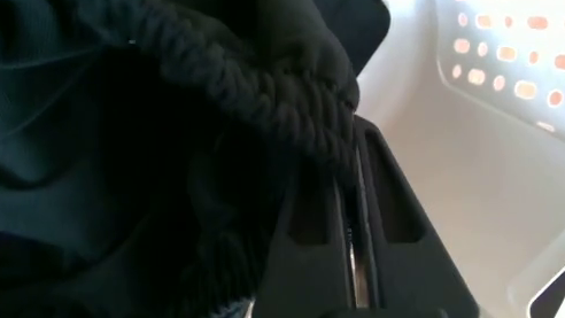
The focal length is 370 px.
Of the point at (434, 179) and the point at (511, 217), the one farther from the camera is the point at (434, 179).
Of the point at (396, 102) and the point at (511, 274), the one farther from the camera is the point at (396, 102).
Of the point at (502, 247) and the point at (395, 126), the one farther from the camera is the point at (395, 126).
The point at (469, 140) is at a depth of 40.2 centimeters.
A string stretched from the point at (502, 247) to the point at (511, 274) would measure 2.6 centimeters.
